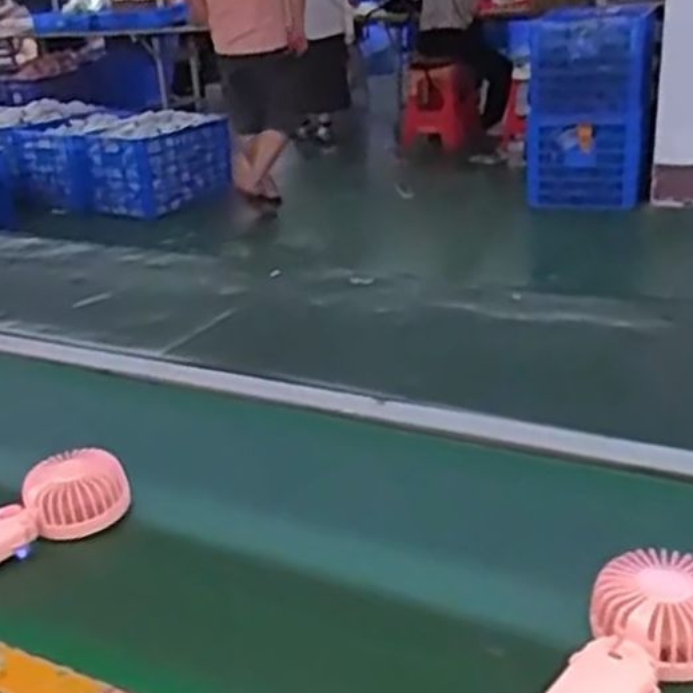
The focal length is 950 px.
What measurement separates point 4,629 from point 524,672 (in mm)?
374

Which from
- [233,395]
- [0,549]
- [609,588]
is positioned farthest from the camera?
[233,395]

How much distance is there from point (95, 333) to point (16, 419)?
0.244m

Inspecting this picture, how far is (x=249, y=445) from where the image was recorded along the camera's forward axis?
921 mm

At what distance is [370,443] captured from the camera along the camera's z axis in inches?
35.35

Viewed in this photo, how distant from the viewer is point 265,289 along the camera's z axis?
1.310m

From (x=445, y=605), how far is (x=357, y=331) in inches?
21.56

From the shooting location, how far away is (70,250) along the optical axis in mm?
1508

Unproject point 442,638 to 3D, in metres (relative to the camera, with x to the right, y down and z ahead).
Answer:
(0.063, 0.195, 0.639)

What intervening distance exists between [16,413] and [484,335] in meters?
0.545

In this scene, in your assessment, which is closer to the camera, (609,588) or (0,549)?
(609,588)

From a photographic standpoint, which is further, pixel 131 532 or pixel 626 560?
pixel 131 532

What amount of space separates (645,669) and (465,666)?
10.8 centimetres

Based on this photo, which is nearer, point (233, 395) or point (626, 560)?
point (626, 560)

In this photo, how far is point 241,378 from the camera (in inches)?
40.44

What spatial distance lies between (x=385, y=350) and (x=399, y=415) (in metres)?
0.222

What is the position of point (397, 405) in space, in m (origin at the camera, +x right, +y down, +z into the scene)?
(0.049, 0.059, 0.959)

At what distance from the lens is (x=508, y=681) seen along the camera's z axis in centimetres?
60.6

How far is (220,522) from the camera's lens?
0.827 meters

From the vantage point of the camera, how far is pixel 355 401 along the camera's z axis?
0.966 meters

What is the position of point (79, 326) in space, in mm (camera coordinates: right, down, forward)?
(-350, -26, 1218)

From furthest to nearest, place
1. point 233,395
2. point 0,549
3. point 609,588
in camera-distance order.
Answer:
point 233,395, point 0,549, point 609,588

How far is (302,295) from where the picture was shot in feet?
4.167
